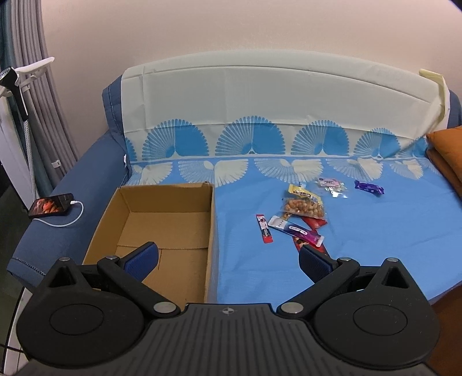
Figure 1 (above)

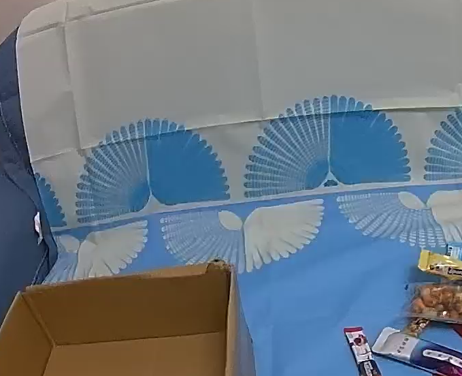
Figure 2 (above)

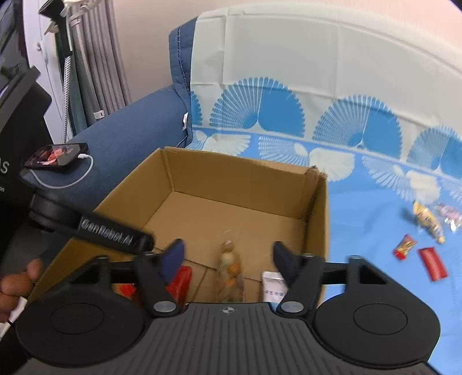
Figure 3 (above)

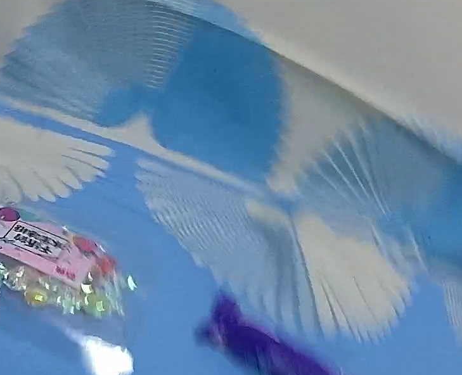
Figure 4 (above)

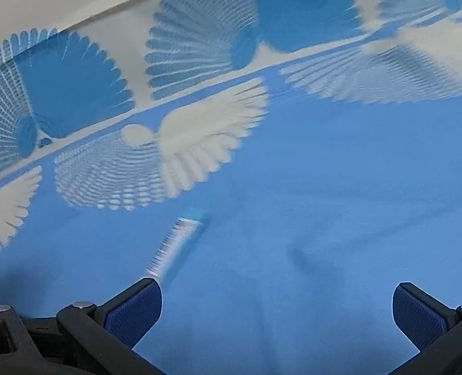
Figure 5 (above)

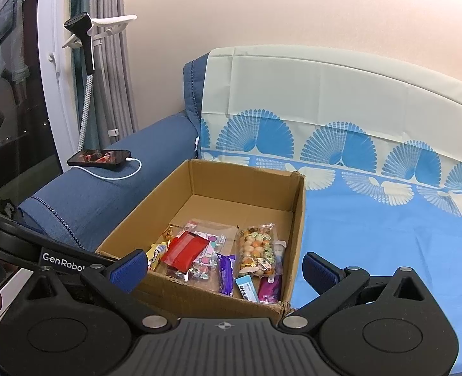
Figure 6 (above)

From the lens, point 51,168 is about 105 centimeters away.
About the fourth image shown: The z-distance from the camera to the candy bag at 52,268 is 26 centimeters.
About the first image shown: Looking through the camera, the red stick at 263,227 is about 60 centimeters away.
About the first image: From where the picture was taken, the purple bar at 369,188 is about 66 centimeters away.
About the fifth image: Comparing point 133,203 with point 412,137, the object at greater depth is point 133,203.
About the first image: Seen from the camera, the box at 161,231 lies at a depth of 57 centimeters.
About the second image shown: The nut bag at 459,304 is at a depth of 56 centimeters.
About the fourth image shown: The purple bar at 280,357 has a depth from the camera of 27 centimeters.
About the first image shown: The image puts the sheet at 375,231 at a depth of 54 centimeters.
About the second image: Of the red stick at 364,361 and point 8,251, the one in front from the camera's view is the red stick at 364,361.
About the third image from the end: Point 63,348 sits 22 centimeters from the camera.
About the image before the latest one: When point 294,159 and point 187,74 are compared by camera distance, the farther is point 187,74.
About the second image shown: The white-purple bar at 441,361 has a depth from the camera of 50 centimeters.
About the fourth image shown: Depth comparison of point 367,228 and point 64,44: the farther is point 367,228.
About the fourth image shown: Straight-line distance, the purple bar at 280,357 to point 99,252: 13 centimeters.
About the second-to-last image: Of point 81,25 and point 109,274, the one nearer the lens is point 109,274.
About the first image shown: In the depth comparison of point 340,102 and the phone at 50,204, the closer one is the phone at 50,204.
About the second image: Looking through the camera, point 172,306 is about 59 centimeters away.
